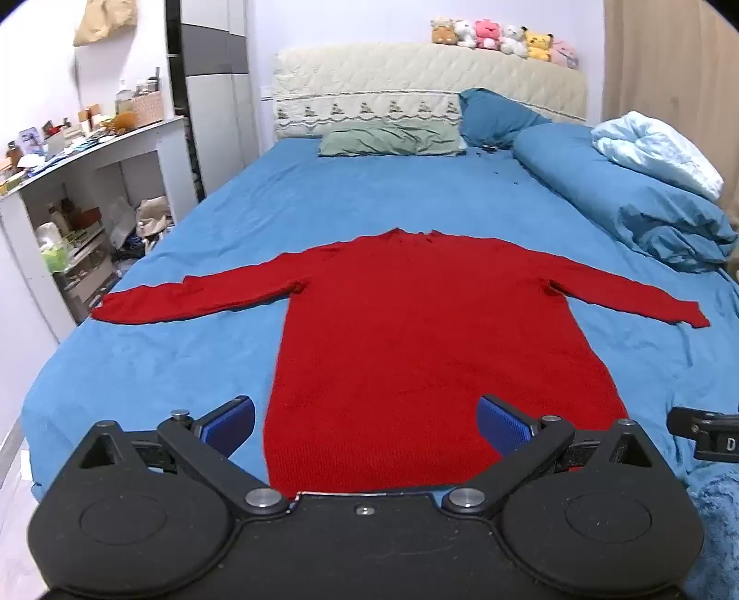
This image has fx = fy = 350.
Question: Determine whether the red sweater at (416, 333) or the green pillow at (393, 141) is closer to the camera.
Answer: the red sweater

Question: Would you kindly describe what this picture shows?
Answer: A robot gripper is in front of a bed with blue bedding, where a red long-sleeved sweater is spread out flat, with pillows and a row of plush toys at the far end and a cluttered desk on the left.

Question: Is point (411, 304) more than 90 cm from where the picture was taken? Reply YES or NO.
Answer: NO

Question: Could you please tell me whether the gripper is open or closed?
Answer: The gripper is open, with a wide gap between its two fingers.

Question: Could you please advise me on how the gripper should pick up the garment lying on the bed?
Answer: Pinch a fold of the fabric gently at an edge, such as the hem, and lift slowly so that the knit isn't stretched or the bedding caught with it.

